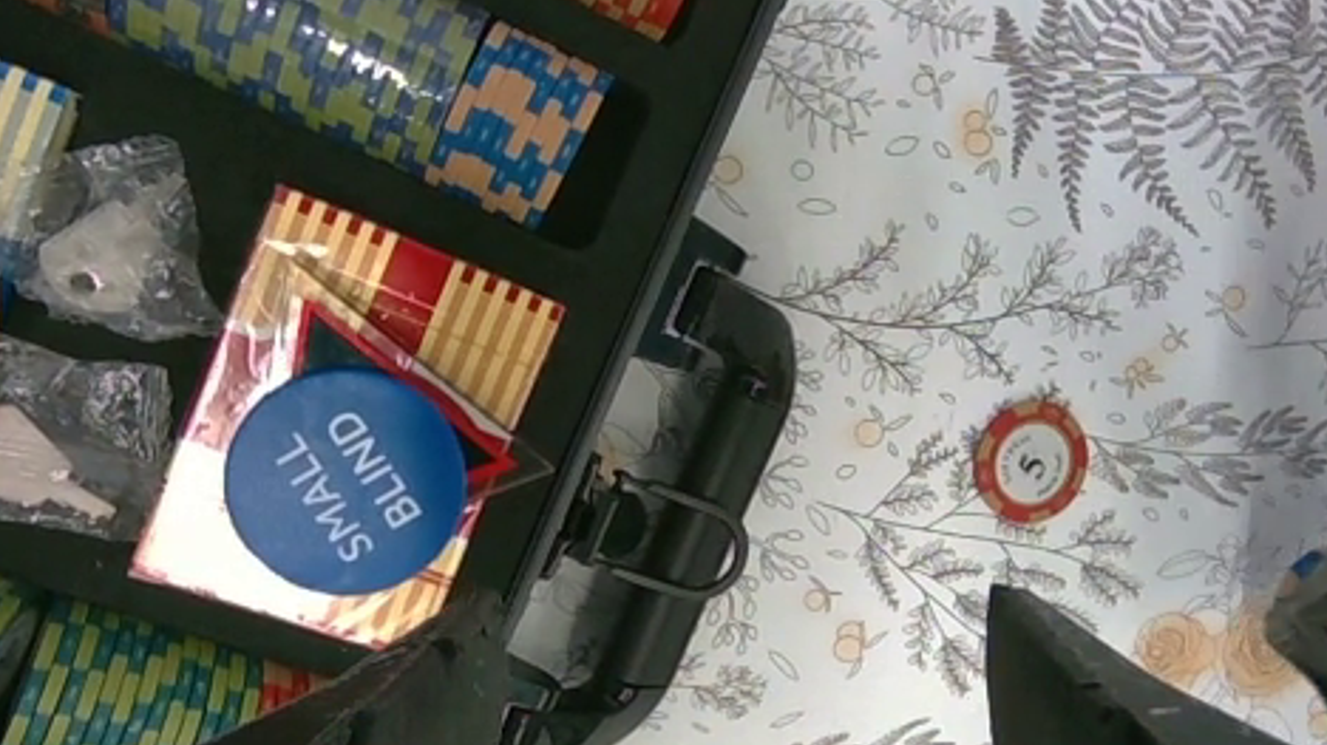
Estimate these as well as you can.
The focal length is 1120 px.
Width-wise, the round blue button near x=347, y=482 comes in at 4.8 centimetres.
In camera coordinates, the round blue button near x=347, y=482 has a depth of 23.3 centimetres.
